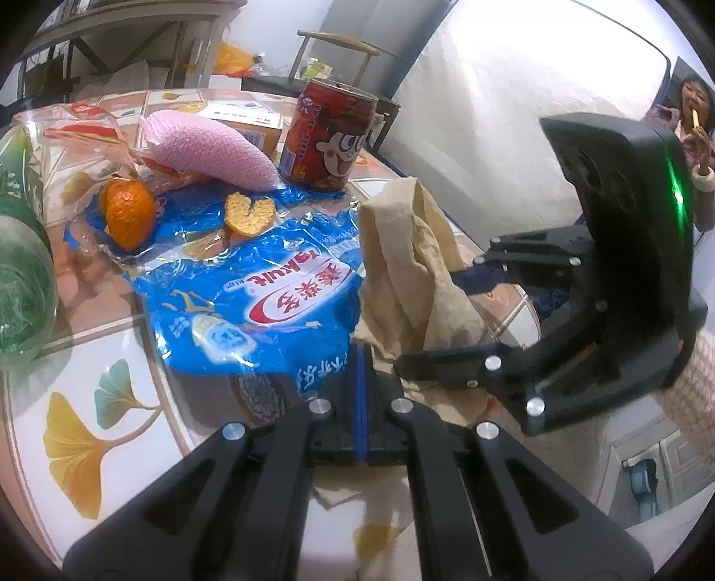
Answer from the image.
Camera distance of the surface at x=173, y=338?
7.9 centimeters

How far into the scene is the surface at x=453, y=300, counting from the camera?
12.1 centimeters

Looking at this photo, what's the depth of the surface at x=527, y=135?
107.2 centimeters

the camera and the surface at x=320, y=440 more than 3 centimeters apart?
yes

